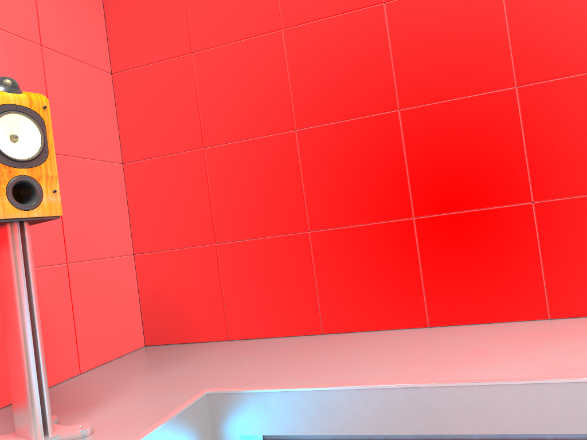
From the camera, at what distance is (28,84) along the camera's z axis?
2211 millimetres

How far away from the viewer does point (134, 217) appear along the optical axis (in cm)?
276

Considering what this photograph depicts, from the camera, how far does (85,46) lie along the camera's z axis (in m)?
2.61

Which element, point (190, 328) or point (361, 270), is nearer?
point (361, 270)

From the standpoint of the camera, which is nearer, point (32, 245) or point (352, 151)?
point (32, 245)

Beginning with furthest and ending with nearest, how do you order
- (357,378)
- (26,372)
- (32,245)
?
(32,245) → (357,378) → (26,372)

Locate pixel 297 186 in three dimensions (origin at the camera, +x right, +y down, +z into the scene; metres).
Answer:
(0.02, -0.16, 2.48)

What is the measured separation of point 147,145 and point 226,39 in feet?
2.29

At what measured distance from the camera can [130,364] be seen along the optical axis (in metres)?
2.35

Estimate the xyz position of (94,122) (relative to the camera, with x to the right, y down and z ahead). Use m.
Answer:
(-1.02, -0.50, 2.60)

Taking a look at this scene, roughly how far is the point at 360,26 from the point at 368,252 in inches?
41.6

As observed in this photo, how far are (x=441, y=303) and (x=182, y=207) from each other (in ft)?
4.52

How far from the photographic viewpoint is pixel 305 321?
2474mm

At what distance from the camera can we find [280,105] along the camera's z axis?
2498mm

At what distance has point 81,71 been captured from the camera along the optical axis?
2.55 m

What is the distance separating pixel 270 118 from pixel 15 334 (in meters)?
1.51

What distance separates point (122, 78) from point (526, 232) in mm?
2180

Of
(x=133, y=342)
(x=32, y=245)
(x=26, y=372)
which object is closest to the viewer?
(x=26, y=372)

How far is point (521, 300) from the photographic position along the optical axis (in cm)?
218

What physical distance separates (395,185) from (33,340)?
1.58 metres

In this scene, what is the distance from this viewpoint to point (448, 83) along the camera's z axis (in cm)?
226

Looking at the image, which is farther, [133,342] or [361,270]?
[133,342]

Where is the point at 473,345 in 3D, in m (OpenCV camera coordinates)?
(0.67, 0.47, 1.89)
